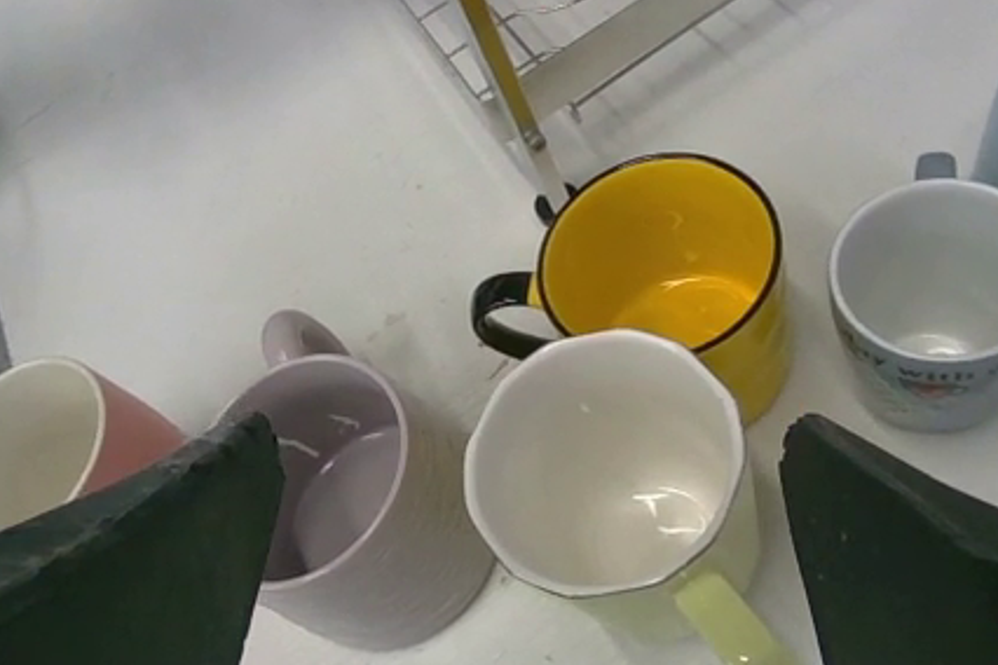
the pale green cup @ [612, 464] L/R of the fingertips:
right
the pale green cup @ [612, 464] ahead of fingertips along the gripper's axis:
3.7 in
